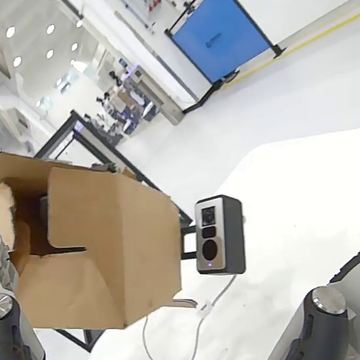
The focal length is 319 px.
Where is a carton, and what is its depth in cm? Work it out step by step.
Pixel: (89, 247)
Edge pixels: (49, 327), (55, 162)
Size in pixels = √((55 - 49)² + (327 - 162)²) = 165 px
Actual size ≈ 8.7 cm
Distance from the camera = focal length · actual size / size in pixels = 319 · 8.7 / 165 = 16.8 cm
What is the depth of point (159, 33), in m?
3.97
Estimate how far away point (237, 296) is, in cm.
43.9
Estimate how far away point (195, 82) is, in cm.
435.4
